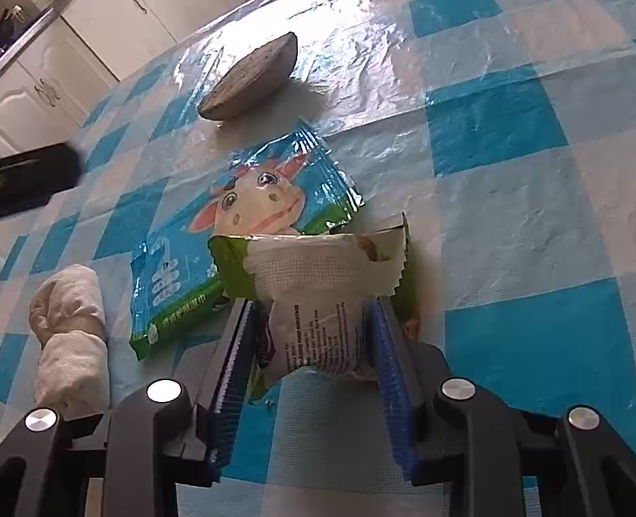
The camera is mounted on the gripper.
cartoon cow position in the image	[240, 223]
